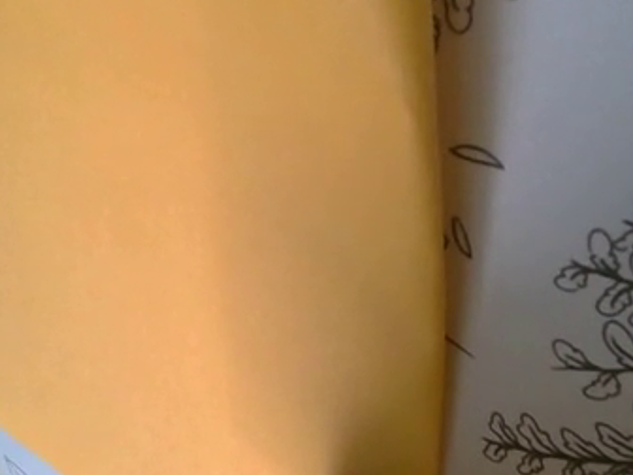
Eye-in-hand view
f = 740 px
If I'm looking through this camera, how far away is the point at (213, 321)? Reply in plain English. 3.9 inches.
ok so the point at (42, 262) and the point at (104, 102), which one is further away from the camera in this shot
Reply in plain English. Looks like the point at (42, 262).
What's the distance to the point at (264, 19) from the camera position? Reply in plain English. 2.9 inches or so.
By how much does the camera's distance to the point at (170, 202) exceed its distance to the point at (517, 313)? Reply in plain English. Around 1.2 inches deeper.
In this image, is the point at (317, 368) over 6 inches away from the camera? no
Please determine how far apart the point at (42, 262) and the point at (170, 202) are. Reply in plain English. Roughly 1.5 inches.
